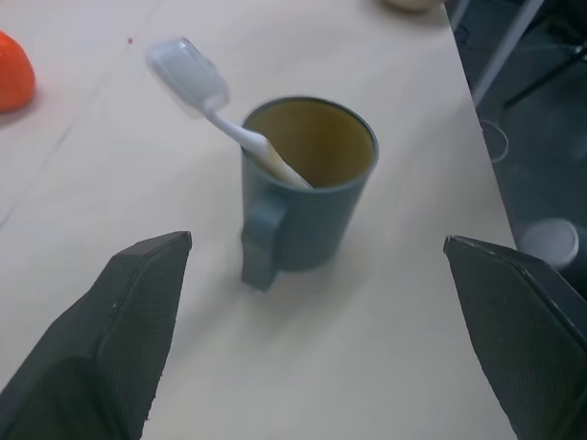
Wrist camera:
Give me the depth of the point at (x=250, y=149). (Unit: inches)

8.1

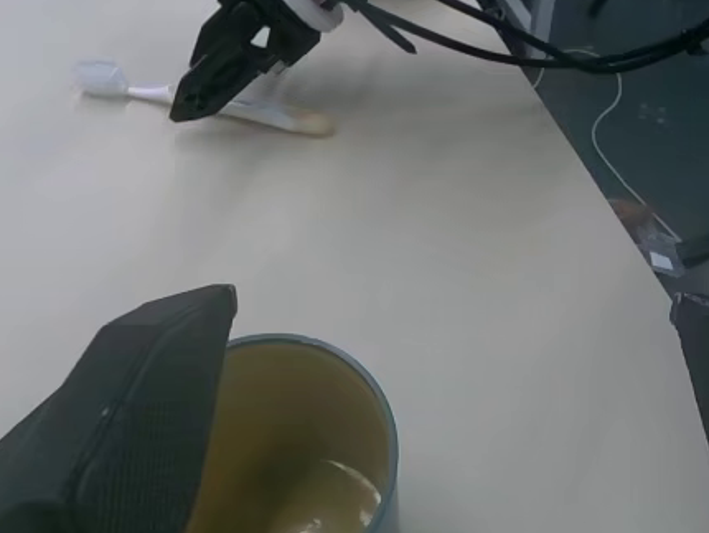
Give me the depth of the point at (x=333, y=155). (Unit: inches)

16.7

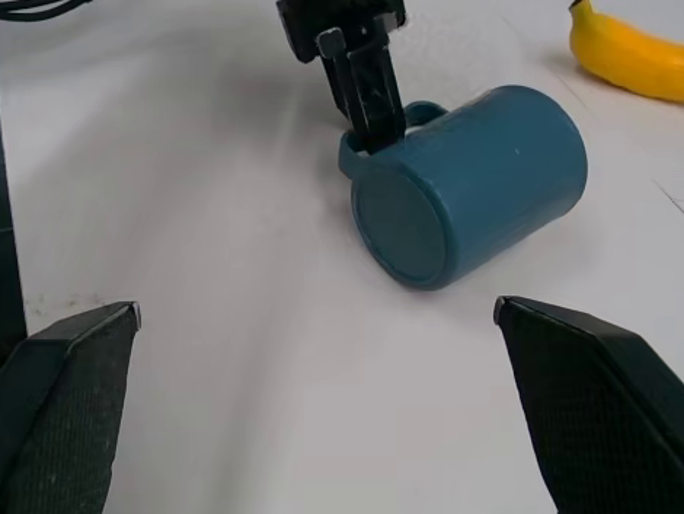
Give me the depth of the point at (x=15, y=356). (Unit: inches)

2.8

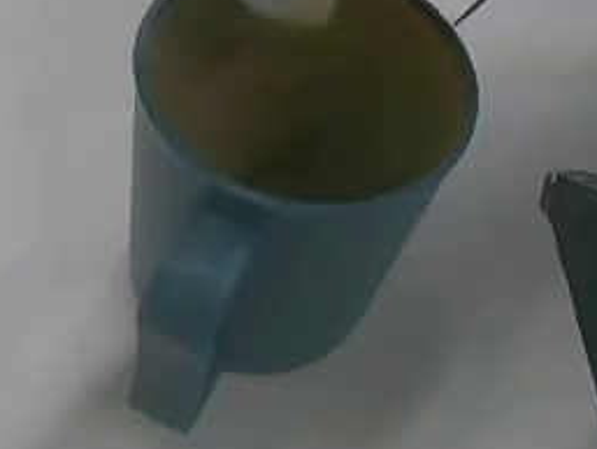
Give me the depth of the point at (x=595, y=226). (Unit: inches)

3.9

